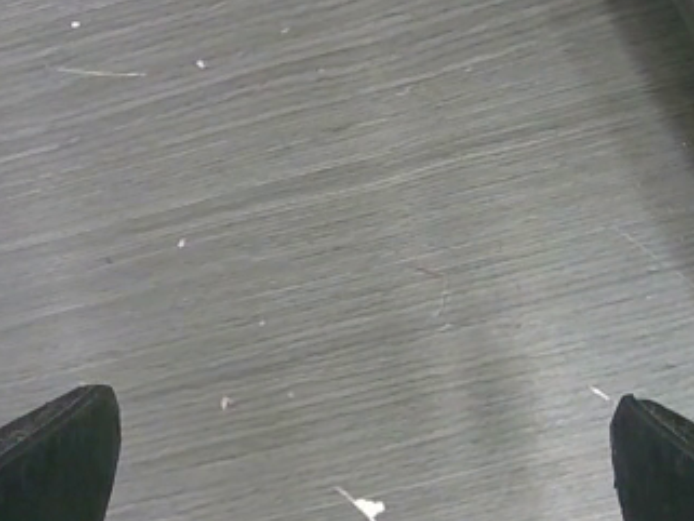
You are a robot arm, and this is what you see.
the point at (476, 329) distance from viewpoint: 32 centimetres
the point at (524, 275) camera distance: 32 centimetres
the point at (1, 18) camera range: 36 centimetres
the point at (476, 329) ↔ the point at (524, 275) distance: 3 centimetres
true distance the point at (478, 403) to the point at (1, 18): 25 centimetres
